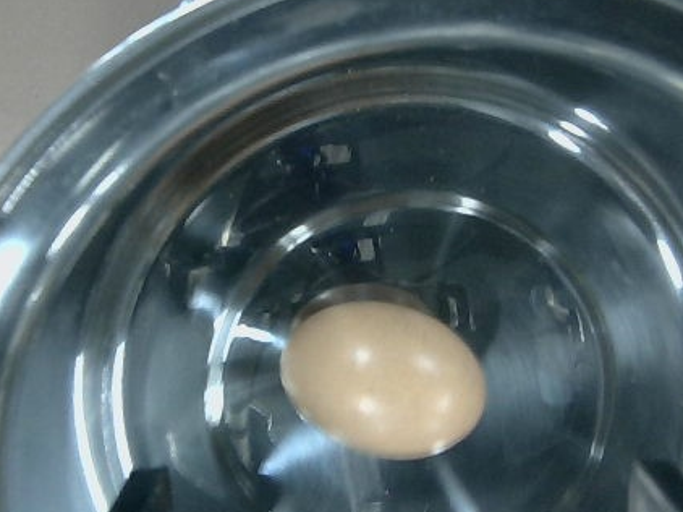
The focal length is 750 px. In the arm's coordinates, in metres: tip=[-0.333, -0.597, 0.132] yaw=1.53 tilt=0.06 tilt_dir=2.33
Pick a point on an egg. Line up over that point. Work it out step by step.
Egg: at (377, 373)
Where the gripper would land: (374, 407)
Offset right in the image: about 0.002 m
Offset up in the image: about 0.009 m
Image right, in the arm's axes = (cos(yaw), sin(yaw)) = (cos(1.53), sin(1.53)) = (0.041, 0.999)
Image up, in the arm's axes = (-sin(yaw), cos(yaw)) = (-0.999, 0.041)
Move = offset right * image right + offset up * image up = 0.002 * (0.041, 0.999) + 0.009 * (-0.999, 0.041) = (-0.009, 0.002) m
Target = tip + move = (-0.333, -0.597) + (-0.009, 0.002) = (-0.342, -0.595) m
Distance to move = sqrt((-0.009)^2 + 0.002^2) = 0.009 m
Lined up before the move (within 0.02 m)? 0.009 < 0.02, so yes
